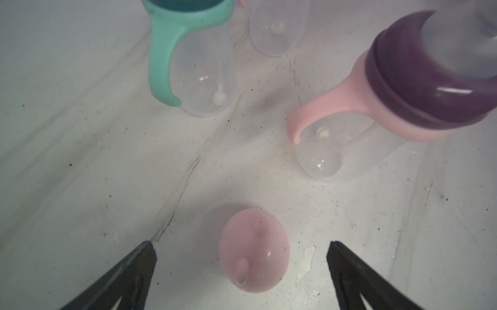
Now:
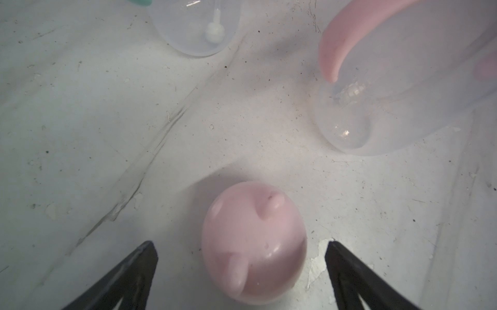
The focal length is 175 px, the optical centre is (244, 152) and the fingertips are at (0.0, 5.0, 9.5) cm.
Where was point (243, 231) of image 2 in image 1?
[246, 244]
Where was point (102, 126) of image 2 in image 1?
[144, 174]
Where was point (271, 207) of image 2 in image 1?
[262, 228]
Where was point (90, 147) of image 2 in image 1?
[138, 190]
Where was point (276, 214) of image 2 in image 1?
[266, 232]
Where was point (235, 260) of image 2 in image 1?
[241, 263]
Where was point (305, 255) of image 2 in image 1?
[289, 260]
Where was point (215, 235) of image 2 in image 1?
[227, 247]
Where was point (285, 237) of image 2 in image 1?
[274, 247]
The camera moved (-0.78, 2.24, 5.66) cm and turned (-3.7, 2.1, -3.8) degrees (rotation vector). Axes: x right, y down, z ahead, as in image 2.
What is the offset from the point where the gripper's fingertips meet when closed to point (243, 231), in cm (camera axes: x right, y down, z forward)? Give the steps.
Match in image 1: (246, 244)
Lens distortion: small, but non-square pixels can throw off triangulation
Depth: about 8.6 cm
Right of the camera: about 0.0 cm
Down from the camera: about 3.6 cm
Offset = (right, down, depth) - fingertips = (0.0, 3.6, 8.6) - (0.0, 5.0, 9.5) = (0.0, -1.4, -0.9) cm
Between the fingers? maybe
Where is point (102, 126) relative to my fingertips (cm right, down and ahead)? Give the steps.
Match in image 1: (144, 174)
Lens distortion: small
With the camera's turn undone = (144, 174) rotated by (3.7, -2.1, 3.8) degrees = (135, 156)
Disparity in x = 135 - 102 = 33 px
Pixels from centre = 135 - 244 = -109 px
Depth = (focal length * move right - pixels from centre * move ahead) / disparity = (175 * (-0.78) - (-109) * 5.66) / 33 = (-136.5 - (-616.94)) / 33 = 480.44 / 33 = 14.6 cm
Right of the camera = (x - centre x) * depth / focal length = (102 - 244) * 14.6 / 175 = -11.8 cm
Down from the camera = (y - centre y) * depth / focal length = (126 - 152) * 14.6 / 175 = -2.2 cm
Offset = (right, down, depth) - fingertips = (-11.8, -2.2, 14.6) - (0.0, 5.0, 9.5) = (-11.8, -7.2, 5.1) cm
Between the fingers? no
